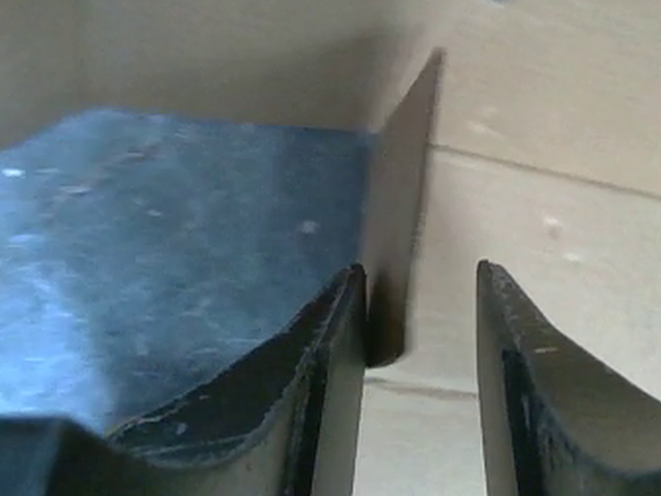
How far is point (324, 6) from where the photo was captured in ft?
0.435

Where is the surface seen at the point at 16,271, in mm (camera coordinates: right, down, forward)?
(-63, 4, 164)

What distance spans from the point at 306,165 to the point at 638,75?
7.7 centimetres

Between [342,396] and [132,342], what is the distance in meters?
0.066

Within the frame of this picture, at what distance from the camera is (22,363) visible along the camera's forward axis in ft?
0.534

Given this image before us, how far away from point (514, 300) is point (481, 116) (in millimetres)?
59

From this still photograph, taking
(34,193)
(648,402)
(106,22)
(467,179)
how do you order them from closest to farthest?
(648,402) → (106,22) → (34,193) → (467,179)

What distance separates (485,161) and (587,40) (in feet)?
0.189

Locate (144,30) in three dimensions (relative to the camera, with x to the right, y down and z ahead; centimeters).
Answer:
(-3.4, -4.0, 14.3)

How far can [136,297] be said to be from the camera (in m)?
0.169

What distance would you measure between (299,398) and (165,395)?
0.279ft

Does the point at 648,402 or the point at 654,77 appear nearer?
the point at 648,402

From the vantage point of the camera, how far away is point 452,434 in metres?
0.181

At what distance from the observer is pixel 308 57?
15.0 cm

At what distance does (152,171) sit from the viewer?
17.2cm

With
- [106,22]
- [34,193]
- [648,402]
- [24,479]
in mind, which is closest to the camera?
[24,479]

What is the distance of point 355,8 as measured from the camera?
5.20 inches

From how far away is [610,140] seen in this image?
174 millimetres

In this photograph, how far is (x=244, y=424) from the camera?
0.268ft

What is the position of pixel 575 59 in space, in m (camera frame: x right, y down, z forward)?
(0.048, -0.037, 0.143)

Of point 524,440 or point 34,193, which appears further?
point 34,193

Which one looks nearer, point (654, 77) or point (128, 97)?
point (654, 77)
